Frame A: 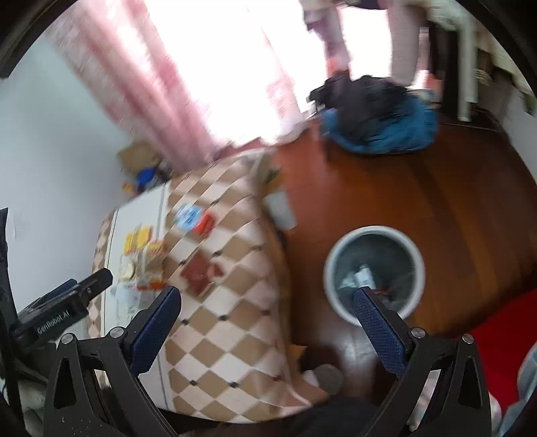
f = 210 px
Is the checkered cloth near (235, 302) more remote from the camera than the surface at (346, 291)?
No
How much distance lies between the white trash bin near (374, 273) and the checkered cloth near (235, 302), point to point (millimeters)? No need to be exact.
About 489 millimetres
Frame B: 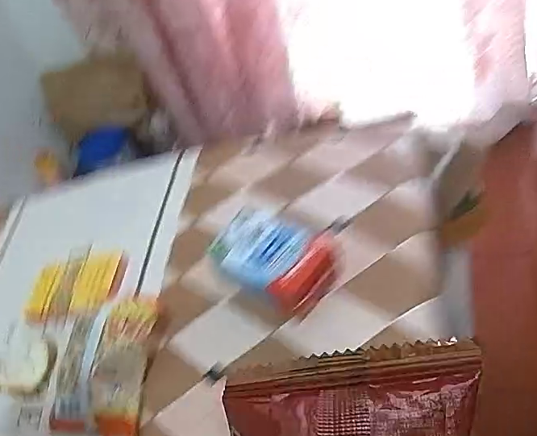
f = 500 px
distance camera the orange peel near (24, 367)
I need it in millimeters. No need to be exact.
About 387 millimetres
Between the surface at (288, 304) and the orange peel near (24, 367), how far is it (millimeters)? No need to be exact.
About 248 millimetres
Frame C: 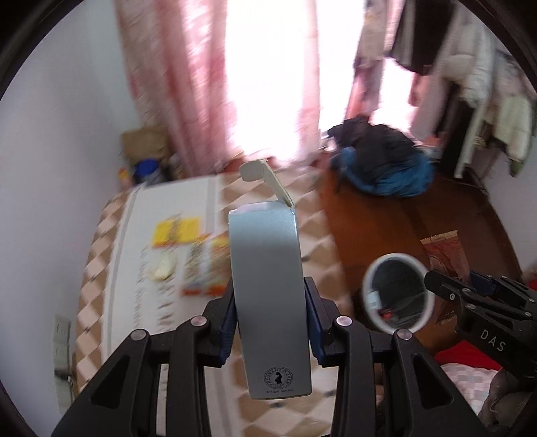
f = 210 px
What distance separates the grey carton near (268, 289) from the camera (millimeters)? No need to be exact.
About 92 millimetres
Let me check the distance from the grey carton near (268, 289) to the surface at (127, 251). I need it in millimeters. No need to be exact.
About 410 millimetres
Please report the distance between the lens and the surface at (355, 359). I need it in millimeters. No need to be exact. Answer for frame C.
About 54 millimetres
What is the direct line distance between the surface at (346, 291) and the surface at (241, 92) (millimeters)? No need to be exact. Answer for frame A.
About 952 millimetres
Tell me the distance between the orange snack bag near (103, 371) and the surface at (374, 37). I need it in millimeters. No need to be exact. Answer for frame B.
About 893 millimetres
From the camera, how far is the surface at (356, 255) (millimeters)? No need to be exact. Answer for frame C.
About 820 millimetres
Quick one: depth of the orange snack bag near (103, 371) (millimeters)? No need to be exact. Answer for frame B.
About 311 millimetres
